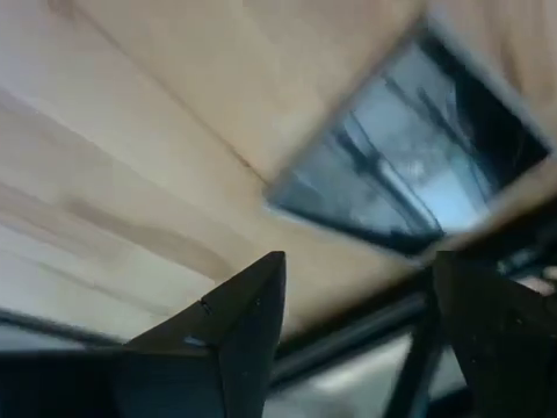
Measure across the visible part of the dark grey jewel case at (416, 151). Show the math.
Real size ≈ 12.8 cm
Edges: (335, 229), (485, 85)
Size in the image = √((485 - 335)² + (229 - 85)²) = 208 px
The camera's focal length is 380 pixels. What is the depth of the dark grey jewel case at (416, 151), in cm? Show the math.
Distance = focal length · real size / size in the image = 380 · 12.8 / 208 = 23.4 cm
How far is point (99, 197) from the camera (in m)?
0.196
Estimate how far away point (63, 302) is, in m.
0.250
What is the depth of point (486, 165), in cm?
25.3
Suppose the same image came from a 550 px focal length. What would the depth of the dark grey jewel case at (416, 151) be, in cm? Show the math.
Distance = focal length · real size / size in the image = 550 · 12.8 / 208 = 33.8 cm
